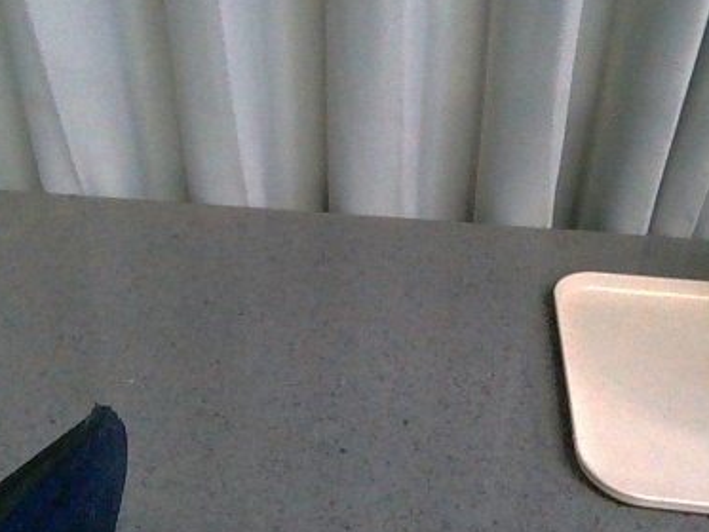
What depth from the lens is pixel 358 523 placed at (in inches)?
14.97

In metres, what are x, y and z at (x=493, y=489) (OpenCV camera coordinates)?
(0.074, 0.119, 0.402)

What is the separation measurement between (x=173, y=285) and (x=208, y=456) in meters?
0.20

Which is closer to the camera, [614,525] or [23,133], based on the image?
[614,525]

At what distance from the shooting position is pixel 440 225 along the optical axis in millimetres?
683

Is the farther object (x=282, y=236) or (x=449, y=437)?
(x=282, y=236)

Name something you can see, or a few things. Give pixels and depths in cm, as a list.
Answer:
- plate (664, 379): 48.5 cm

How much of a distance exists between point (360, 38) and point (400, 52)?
0.108 ft

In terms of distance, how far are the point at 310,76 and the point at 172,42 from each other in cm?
11.6

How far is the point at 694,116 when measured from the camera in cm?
58.6

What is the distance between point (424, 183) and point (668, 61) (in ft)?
0.73

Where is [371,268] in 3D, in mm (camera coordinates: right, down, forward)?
(14, 2, 608)

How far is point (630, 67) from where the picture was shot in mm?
584

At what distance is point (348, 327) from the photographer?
0.53 meters

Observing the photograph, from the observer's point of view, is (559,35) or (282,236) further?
(282,236)

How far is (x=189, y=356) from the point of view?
0.50 meters

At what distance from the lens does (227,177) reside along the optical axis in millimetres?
678

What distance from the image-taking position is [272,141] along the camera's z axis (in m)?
0.68
